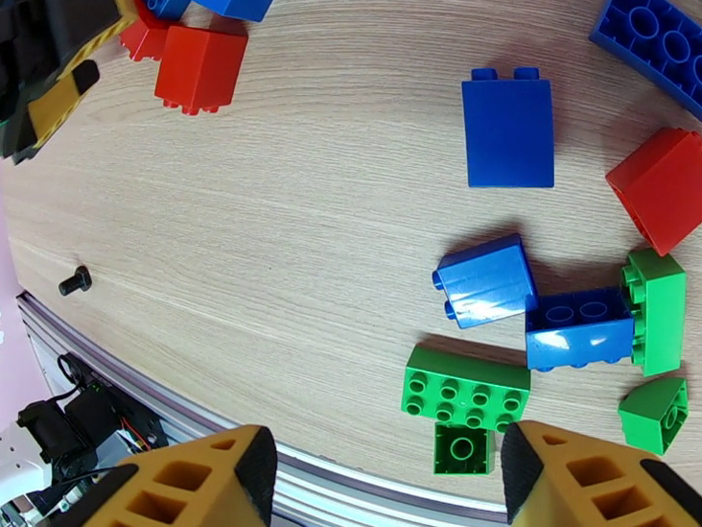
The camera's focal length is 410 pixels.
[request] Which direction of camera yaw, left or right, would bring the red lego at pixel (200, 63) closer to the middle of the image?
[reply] Left
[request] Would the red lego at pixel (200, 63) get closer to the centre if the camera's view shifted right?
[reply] No
